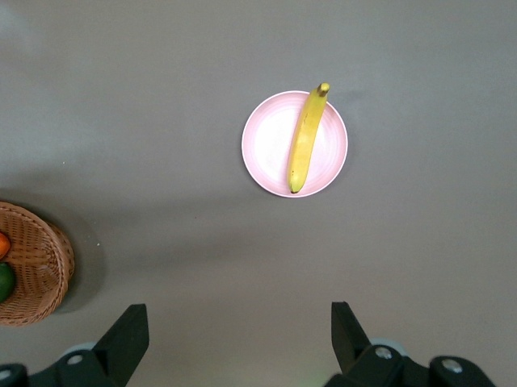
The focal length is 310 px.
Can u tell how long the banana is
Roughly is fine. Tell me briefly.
That's around 18 cm.
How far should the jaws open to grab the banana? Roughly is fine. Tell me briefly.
4 cm
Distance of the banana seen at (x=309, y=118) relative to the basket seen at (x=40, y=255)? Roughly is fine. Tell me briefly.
Looks like 60 cm.
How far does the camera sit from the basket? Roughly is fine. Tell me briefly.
It's about 64 cm away.
